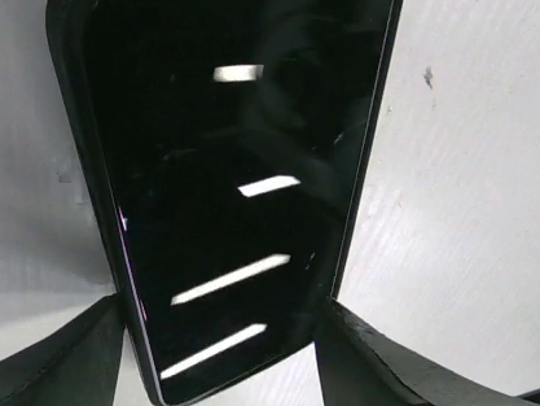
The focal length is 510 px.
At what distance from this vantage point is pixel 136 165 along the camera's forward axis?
0.111 metres

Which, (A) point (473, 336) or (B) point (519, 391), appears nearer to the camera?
(A) point (473, 336)

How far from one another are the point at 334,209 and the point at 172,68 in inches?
2.73

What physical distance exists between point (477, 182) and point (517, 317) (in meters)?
0.151

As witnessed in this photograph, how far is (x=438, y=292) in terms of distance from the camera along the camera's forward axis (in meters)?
0.246

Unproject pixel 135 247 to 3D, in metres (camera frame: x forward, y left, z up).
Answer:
(0.125, 0.034, -0.011)

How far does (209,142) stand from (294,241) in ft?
0.161

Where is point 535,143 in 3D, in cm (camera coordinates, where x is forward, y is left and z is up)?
(19.8, -9.8, 2.2)

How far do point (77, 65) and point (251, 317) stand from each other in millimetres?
101

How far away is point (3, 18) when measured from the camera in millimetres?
95

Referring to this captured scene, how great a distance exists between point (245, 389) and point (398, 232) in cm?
10.0

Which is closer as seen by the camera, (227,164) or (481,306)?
(227,164)

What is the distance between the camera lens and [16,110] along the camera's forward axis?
106 millimetres

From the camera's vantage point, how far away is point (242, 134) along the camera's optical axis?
0.120m

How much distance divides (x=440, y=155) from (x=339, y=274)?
2.08 inches

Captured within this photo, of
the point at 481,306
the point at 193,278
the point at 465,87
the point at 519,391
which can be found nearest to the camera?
the point at 193,278

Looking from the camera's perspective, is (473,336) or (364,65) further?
(473,336)

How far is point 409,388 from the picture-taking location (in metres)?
0.080

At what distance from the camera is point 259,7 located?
0.102 meters

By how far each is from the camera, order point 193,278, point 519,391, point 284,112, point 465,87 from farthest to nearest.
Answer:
point 519,391, point 465,87, point 193,278, point 284,112

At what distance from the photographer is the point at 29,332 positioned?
148mm

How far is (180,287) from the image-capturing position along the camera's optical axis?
141 millimetres

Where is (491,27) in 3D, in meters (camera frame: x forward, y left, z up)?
(0.152, -0.061, 0.048)
